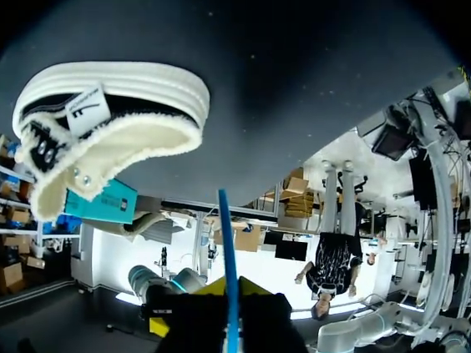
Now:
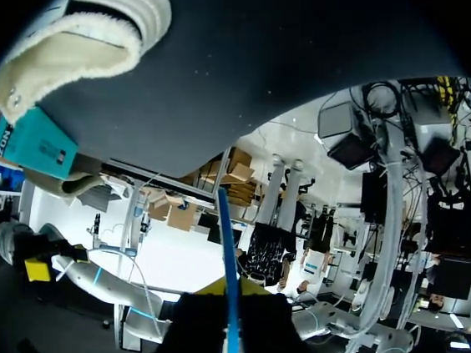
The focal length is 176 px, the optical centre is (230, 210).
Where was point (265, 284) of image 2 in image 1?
[336, 292]
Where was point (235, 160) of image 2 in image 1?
[288, 175]
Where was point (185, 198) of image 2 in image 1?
[249, 221]
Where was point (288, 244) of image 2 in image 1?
[354, 247]
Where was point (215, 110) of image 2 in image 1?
[266, 154]
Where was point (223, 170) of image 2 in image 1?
[279, 187]
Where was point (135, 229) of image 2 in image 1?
[203, 257]
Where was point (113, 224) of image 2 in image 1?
[180, 254]
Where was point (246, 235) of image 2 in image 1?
[313, 246]
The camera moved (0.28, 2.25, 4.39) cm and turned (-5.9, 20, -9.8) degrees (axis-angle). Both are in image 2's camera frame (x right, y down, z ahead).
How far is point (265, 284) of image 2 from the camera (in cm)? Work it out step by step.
In image 1: (336, 292)
Lens distortion: too large to triangulate
Depth ~ 168.0 cm
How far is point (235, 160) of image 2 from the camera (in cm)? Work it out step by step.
In image 1: (288, 175)
Lens distortion: small
With the camera's turn undone = (288, 175) rotated by (5.9, -20, 9.8) degrees = (232, 163)
Shift in x = 232 - 235 = -3 px, too small to triangulate
Depth ~ 189.7 cm
